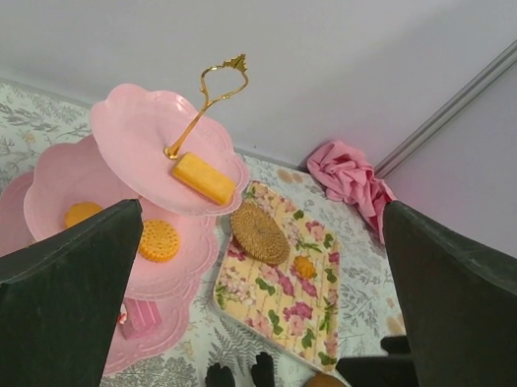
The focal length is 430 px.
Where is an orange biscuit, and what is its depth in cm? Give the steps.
Pixel: (161, 238)
Edges: (155, 261), (164, 221)
Apparent span = sqrt((164 - 155)^2 + (261 - 221)^2) = 41 px
True span: about 4.4 cm
Distance from the camera = focal length * true span / apparent span = 430 * 4.4 / 41 = 46.1 cm
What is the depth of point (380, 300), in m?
0.80
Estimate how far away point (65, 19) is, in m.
0.58
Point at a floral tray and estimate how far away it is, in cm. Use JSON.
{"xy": [286, 305], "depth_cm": 63.6}
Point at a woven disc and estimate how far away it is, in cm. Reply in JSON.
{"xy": [256, 231], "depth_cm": 68.7}
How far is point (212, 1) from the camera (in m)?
0.63
